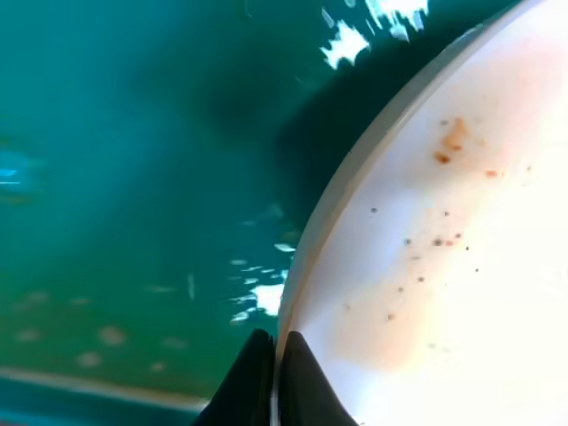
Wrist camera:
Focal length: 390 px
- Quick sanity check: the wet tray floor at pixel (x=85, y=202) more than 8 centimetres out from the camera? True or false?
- True
